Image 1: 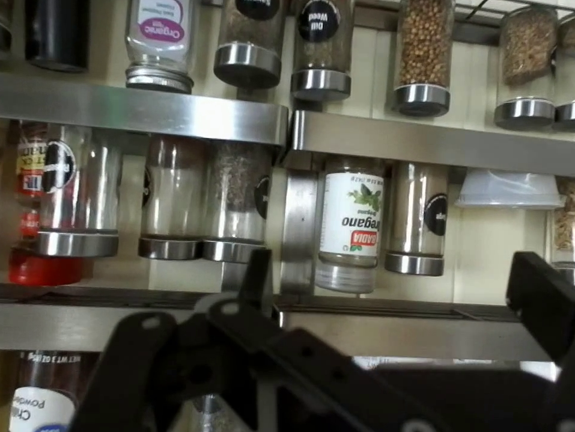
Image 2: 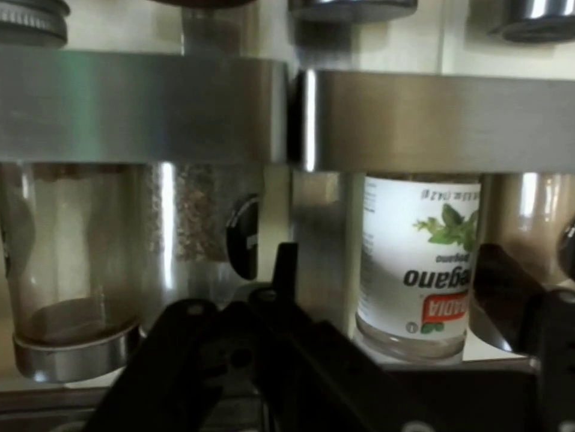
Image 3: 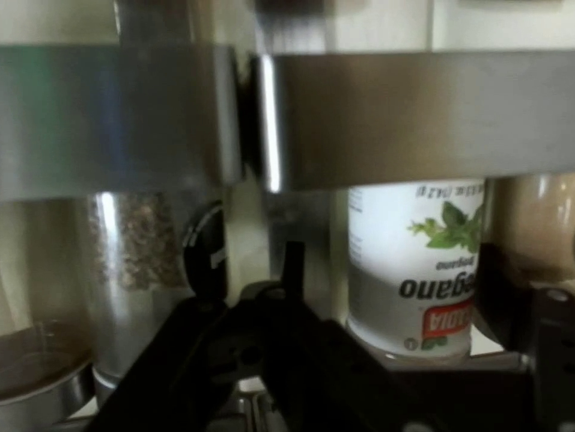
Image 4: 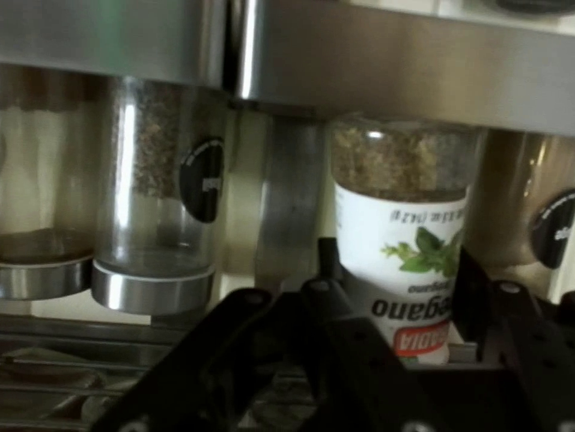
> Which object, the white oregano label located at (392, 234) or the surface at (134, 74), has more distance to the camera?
The white oregano label located at (392, 234).
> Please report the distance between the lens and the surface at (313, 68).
4.2 in.
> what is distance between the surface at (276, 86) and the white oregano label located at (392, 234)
2.1 in.
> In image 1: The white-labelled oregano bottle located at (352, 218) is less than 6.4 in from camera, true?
No.
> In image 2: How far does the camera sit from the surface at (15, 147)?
4.0 in.
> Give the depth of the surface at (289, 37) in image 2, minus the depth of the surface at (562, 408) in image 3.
4.4 in.
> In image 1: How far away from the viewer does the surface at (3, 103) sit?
9.8 in.
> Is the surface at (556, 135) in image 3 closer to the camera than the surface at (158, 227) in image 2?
Yes.
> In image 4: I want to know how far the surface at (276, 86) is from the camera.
4.2 in.
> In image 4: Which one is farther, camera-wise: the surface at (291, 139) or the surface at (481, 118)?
The surface at (291, 139).
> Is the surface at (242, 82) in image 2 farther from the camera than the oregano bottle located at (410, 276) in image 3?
No.
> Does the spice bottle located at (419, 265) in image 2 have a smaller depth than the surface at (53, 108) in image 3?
No.
